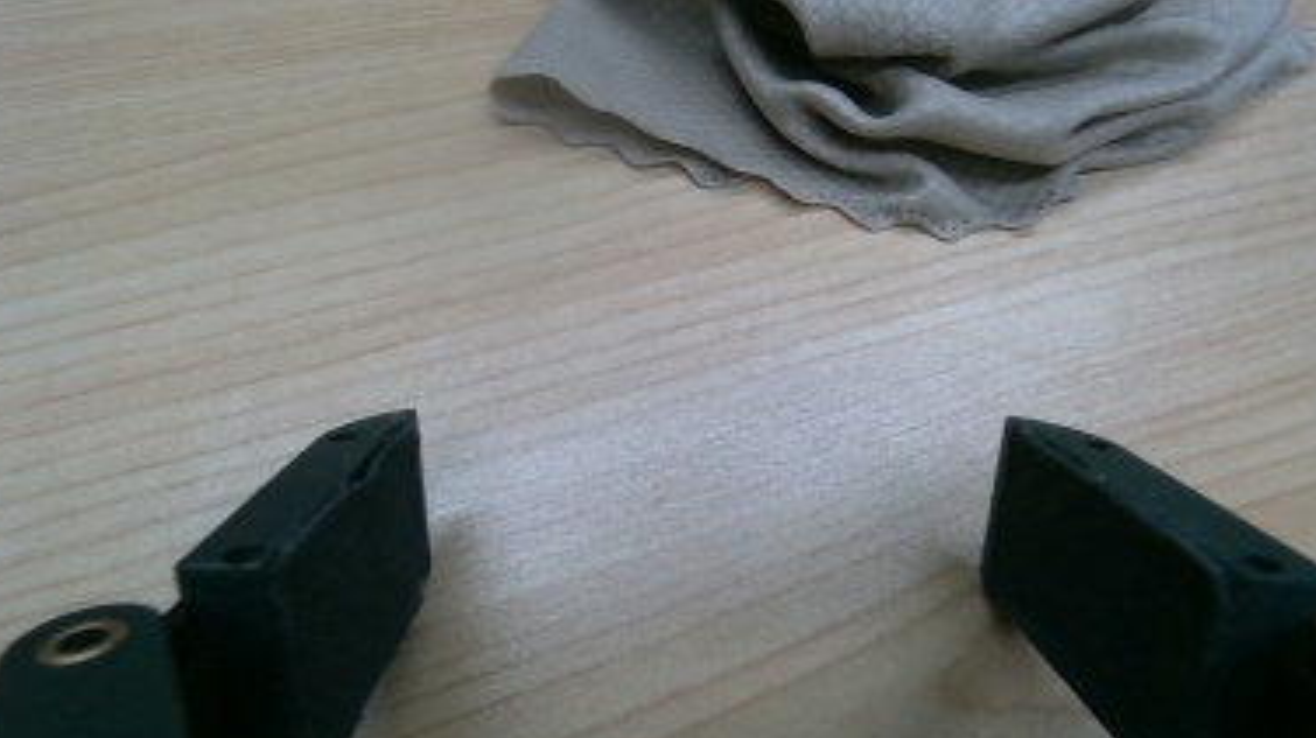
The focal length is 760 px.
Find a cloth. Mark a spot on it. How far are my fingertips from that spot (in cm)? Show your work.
Where the fingertips would meet: at (698, 467), depth ≈ 11.4 cm
Cloth: at (922, 89), depth ≈ 12.7 cm
Forward = object depth - fingertip depth = 12.7 - 11.4 = 1.3 cm
Right of the fingertips ≈ 3.9 cm
Down from the fingertips ≈ -6.3 cm
Distance = sqrt(forward^2 + right^2 + down^2) = sqrt(1.3^2 + 3.9^2 + (-6.3)^2) = 7.5 cm
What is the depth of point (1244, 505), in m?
0.107
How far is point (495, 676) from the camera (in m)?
0.095
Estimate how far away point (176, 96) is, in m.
0.148
